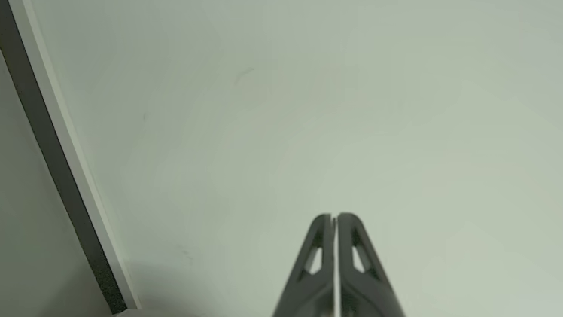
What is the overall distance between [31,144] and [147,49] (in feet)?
0.893

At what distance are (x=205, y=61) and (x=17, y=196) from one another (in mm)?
377

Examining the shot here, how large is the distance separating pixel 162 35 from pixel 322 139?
28.4cm

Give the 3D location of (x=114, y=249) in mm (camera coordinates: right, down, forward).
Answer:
(-337, 185, 763)

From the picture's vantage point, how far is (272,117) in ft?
2.002

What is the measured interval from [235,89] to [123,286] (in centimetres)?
51.6

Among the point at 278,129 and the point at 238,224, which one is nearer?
the point at 278,129

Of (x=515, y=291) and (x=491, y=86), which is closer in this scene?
(x=491, y=86)

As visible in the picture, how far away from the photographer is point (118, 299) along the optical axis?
2.708 ft

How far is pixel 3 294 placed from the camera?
0.588 meters

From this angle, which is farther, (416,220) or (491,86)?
(416,220)

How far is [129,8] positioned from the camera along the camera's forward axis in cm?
56.3

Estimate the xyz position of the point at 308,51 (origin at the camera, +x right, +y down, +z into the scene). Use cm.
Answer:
(4.1, -15.7, 55.8)

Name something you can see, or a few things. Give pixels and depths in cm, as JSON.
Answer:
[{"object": "wall", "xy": [366, 129], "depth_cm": 59.9}]

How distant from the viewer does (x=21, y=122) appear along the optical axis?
25.37 inches

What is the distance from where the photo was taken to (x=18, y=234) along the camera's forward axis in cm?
62.7

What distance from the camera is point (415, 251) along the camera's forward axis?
2.280 ft

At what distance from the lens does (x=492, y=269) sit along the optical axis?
691 millimetres
